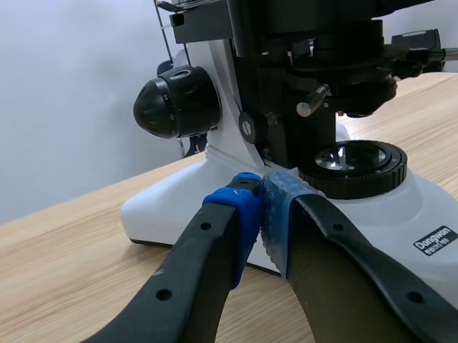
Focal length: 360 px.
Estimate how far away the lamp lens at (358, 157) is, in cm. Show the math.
True span ≈ 4.1 cm
Opposite edges: (316, 157), (386, 157)
Apparent span = 386 − 316 = 70 px
Distance = focal length × true span / apparent span = 360 × 4.1 / 70 = 21.1 cm
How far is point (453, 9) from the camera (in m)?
2.044
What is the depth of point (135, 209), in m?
0.312
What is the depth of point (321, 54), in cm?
17.7
